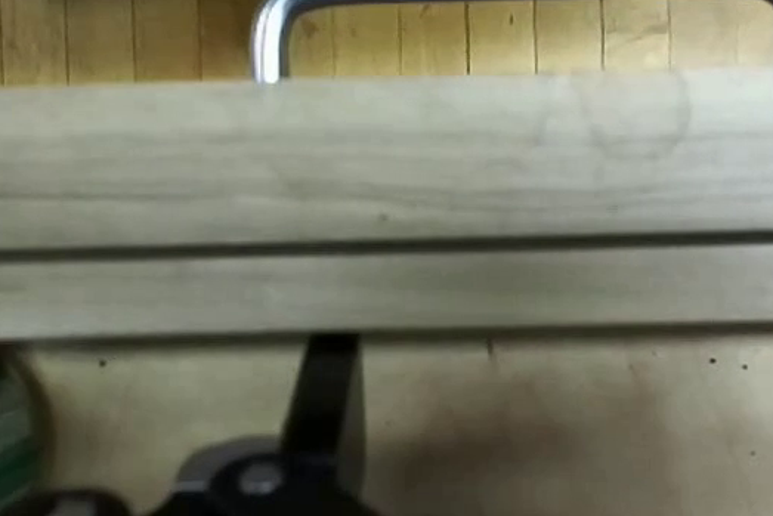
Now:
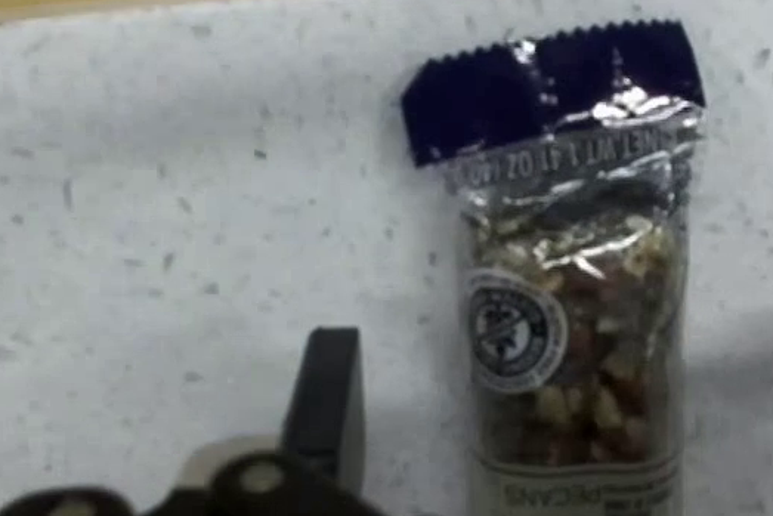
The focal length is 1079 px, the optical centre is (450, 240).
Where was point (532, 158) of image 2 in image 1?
out of view
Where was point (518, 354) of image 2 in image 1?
out of view
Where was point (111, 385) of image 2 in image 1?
out of view
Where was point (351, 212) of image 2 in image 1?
out of view
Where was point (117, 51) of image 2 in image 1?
out of view
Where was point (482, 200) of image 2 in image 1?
out of view
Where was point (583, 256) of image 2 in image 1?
out of view
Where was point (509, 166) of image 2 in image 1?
out of view
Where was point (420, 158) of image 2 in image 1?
out of view
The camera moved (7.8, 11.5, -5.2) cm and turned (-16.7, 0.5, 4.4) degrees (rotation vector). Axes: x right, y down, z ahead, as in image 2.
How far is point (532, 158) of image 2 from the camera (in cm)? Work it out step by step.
Match in image 1: out of view, so can't triangulate
Depth: about 16.2 cm
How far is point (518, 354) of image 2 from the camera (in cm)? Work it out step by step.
Match in image 1: out of view, so can't triangulate
Depth: about 16.6 cm
